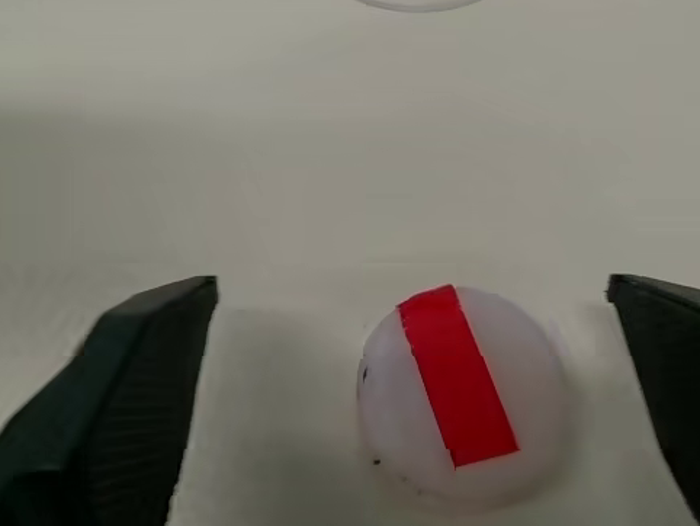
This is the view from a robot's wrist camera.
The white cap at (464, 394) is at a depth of 8.7 cm.
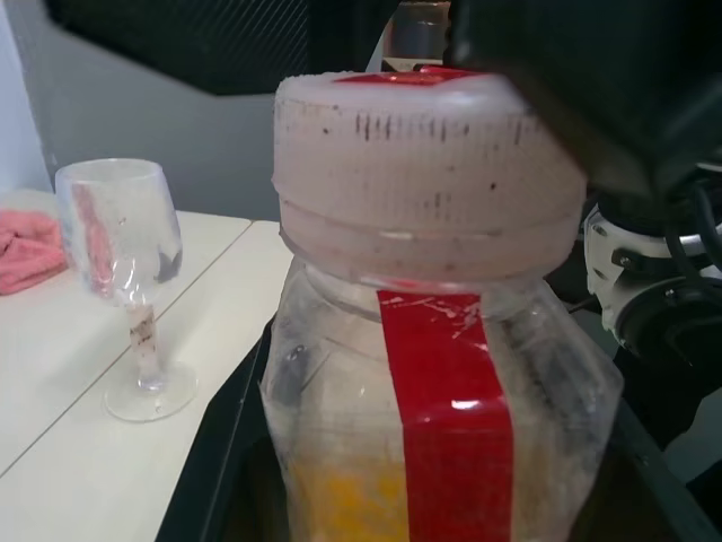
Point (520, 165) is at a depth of 6.3 cm.
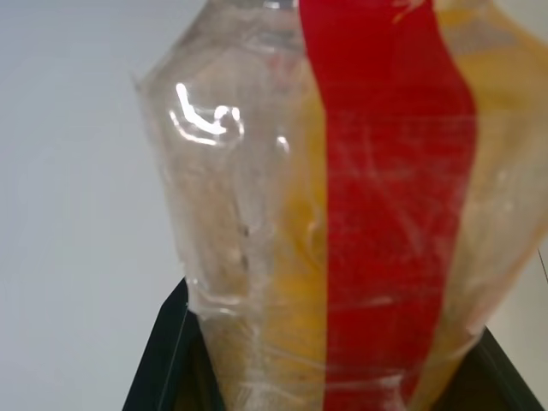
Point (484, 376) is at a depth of 6.4 cm.
